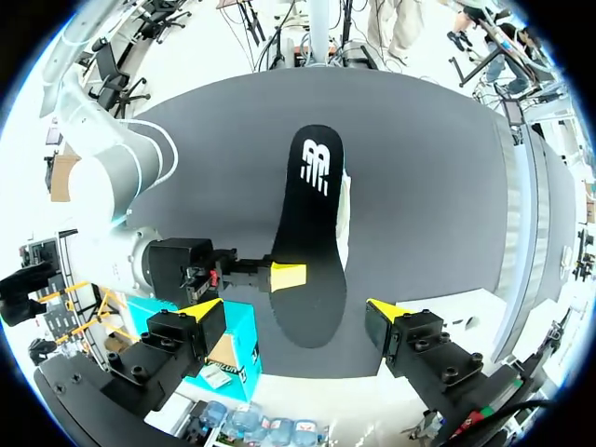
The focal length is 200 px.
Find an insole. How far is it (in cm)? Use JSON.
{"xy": [309, 309], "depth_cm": 21.1}
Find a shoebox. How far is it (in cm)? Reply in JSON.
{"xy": [237, 356], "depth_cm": 37.5}
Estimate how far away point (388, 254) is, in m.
0.46
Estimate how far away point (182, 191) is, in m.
0.51
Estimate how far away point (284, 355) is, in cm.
53.1
